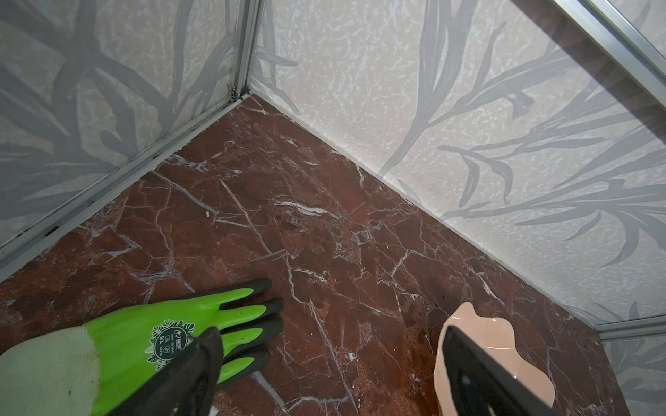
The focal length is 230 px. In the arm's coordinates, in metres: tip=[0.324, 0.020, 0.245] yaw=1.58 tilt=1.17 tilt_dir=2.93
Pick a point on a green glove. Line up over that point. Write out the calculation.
Green glove: pixel (75, 370)
Going straight down, the gripper lands at: (237, 377)
Offset right in the image: about -0.137 m
Offset up in the image: about 0.003 m
Image right, in the arm's axes = (cos(yaw), sin(yaw)) = (cos(1.58), sin(1.58)) = (-0.009, 1.000)
Image up, in the arm's axes = (-sin(yaw), cos(yaw)) = (-1.000, -0.009)
Move = offset right * image right + offset up * image up = -0.137 * (-0.009, 1.000) + 0.003 * (-1.000, -0.009) = (-0.002, -0.137) m
Target = tip + move = (0.324, 0.020) + (-0.002, -0.137) = (0.322, -0.117) m
Distance to move = sqrt((-0.002)^2 + (-0.137)^2) = 0.137 m
Lined up before moving (within 0.02 m)? 0.137 >= 0.02, so no
